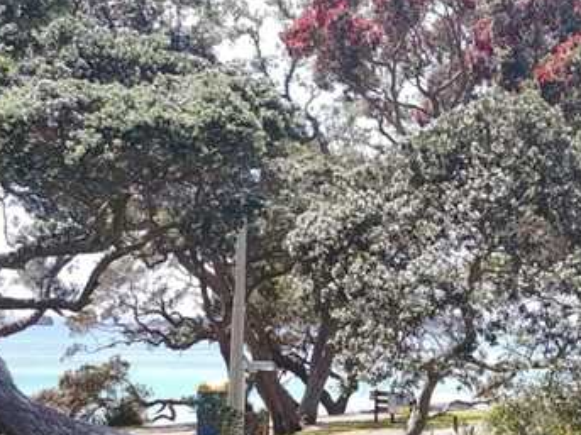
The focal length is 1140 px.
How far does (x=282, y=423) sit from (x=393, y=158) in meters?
21.1

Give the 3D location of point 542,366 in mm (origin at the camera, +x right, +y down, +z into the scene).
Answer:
(3052, 1815, 13609)

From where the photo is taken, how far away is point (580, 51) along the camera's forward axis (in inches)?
1012

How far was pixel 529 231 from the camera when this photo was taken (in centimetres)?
1412

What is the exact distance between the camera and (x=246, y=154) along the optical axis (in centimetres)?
1744

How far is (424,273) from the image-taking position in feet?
42.2

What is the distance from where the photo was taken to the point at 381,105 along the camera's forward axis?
32.4 meters

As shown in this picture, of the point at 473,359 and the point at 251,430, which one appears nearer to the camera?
the point at 473,359

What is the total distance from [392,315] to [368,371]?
697 mm

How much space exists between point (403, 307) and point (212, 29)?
57.9 ft

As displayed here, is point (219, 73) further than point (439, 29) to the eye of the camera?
No

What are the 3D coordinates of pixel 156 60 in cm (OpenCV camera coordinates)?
(-211, -253, 1895)

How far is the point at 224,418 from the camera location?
1052cm

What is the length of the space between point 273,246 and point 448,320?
18.1 meters

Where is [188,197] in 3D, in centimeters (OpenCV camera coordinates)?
(-165, -33, 1938)

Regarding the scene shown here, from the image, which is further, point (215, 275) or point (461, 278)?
point (215, 275)

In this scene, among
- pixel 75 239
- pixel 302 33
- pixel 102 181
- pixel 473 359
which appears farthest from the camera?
pixel 302 33

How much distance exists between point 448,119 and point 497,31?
49.2ft

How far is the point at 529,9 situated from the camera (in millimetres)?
28817

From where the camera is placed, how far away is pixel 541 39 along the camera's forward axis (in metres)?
29.0

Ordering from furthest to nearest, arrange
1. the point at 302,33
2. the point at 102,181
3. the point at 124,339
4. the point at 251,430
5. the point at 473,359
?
the point at 124,339, the point at 302,33, the point at 251,430, the point at 102,181, the point at 473,359

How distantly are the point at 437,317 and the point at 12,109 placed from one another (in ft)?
22.8

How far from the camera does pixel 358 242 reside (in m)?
13.8
